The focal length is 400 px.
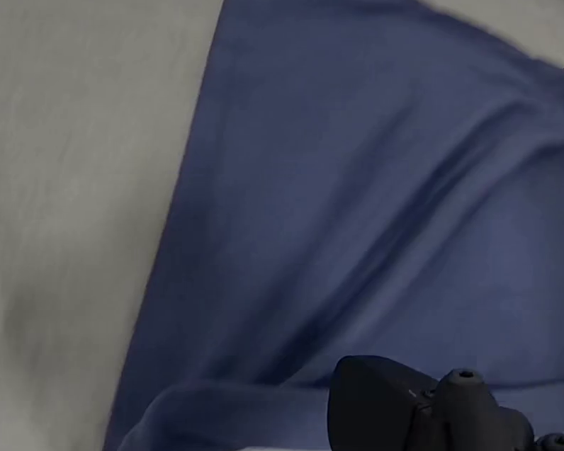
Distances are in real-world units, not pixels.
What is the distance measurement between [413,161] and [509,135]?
131 millimetres

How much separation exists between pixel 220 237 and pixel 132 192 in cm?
5.1

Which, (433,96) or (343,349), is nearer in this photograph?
(343,349)

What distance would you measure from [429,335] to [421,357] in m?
0.013

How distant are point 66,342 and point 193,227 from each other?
0.271 ft

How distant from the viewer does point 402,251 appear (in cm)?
23.3

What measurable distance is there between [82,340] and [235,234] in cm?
9.0

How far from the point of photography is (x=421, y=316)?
21.7 cm

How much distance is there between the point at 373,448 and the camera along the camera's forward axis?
85mm

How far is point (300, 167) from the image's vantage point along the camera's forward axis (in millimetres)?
237

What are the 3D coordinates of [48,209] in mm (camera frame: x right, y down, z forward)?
(-113, -6, 173)

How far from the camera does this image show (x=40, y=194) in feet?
0.572

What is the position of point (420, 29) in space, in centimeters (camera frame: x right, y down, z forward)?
(15.4, -19.1, 37.4)

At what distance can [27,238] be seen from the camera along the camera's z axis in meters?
0.163

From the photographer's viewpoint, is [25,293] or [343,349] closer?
[25,293]

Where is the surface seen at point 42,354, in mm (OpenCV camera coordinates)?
(-98, 59, 145)

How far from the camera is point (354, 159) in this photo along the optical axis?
0.835ft

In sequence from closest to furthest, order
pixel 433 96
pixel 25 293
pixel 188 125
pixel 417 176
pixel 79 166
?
pixel 25 293 → pixel 79 166 → pixel 188 125 → pixel 417 176 → pixel 433 96

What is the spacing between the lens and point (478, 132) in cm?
31.4

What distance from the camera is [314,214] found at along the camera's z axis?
225 mm

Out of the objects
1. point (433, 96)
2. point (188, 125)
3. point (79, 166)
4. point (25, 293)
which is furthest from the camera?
point (433, 96)

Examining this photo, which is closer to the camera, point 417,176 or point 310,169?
point 310,169
